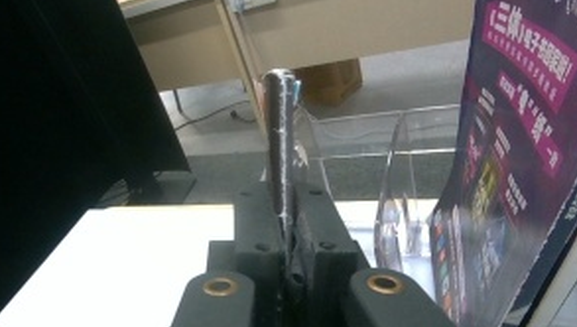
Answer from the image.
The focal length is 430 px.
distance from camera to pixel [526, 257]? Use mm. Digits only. 186
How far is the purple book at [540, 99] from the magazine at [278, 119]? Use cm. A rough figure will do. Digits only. 15
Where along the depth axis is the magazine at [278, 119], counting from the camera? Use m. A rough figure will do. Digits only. 0.09
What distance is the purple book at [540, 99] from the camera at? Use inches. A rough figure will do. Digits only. 8
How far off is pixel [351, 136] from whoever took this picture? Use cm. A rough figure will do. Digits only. 39
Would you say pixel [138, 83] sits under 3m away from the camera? yep
